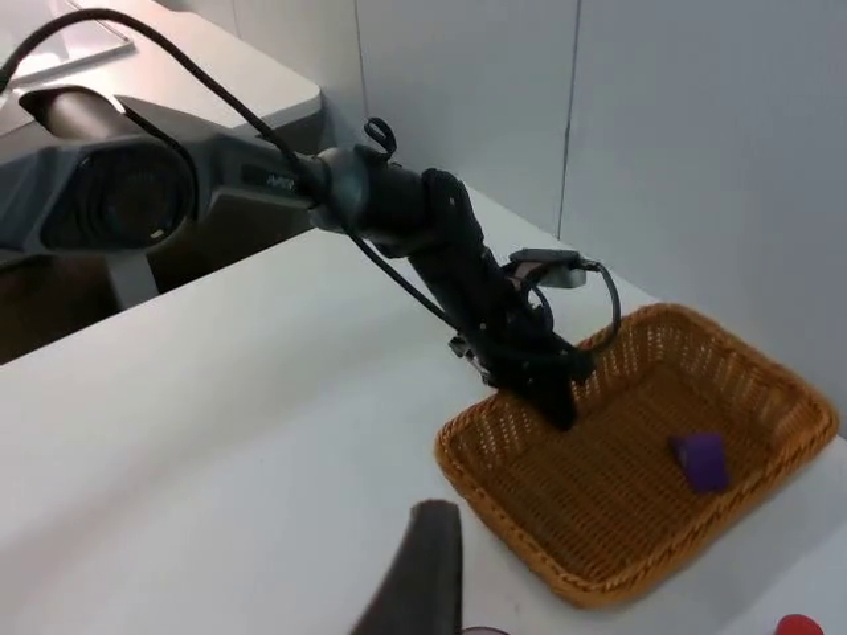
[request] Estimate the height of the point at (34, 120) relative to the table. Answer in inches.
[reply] approximately 14.9 inches
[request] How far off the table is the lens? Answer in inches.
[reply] approximately 22.1 inches
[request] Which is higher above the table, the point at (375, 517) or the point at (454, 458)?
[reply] the point at (454, 458)
